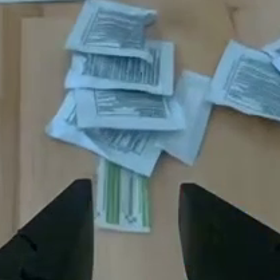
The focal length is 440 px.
**Ranking the spot at pixel (60, 15) and the spot at pixel (106, 193) by distance from the camera, which comes out farther? Reply in plain English.**
The spot at pixel (60, 15) is more distant.

**Which has more distance from the camera: the small green-striped strip @ (122, 198) or the spot at pixel (222, 62)? Reply in plain English.**
That would be the spot at pixel (222, 62).

**How far apart, point to point, are the small green-striped strip @ (122, 198) and the spot at pixel (222, 62)? Reply in plain English.**
~106 millimeters

**What's the range from the camera to the spot at pixel (110, 63)? Reply in plain English.**
Looks like 232 millimeters.

**Can you measure the spot at pixel (106, 193) to the spot at pixel (16, 100)? Reply in plain English.**
Just about 68 millimeters.

**Give the depth of the spot at pixel (16, 100) relative to the camera. Reply in plain English.**
217 millimeters, roughly.

